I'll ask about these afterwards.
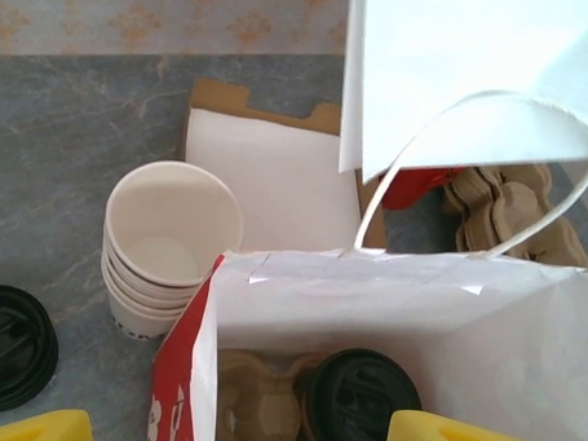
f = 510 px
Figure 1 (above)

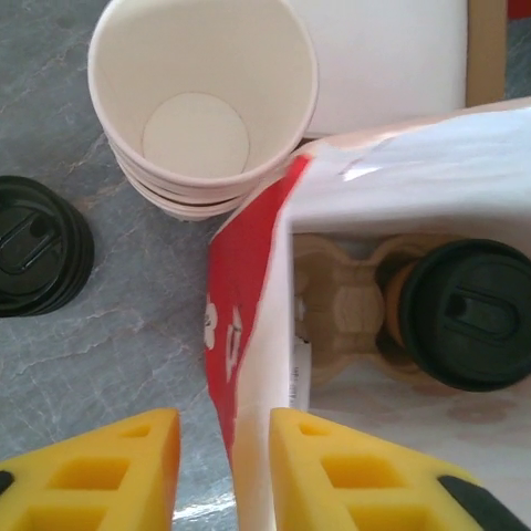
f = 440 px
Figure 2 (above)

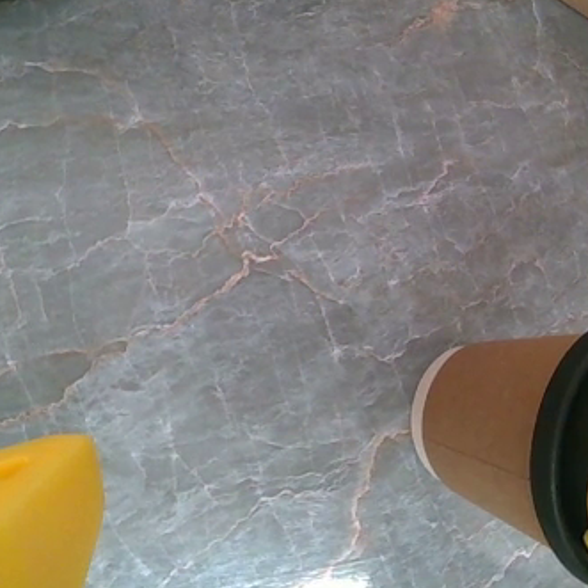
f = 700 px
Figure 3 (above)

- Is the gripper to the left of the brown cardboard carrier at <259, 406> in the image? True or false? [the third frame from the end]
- true
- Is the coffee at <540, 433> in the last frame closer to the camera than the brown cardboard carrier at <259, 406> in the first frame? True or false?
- true
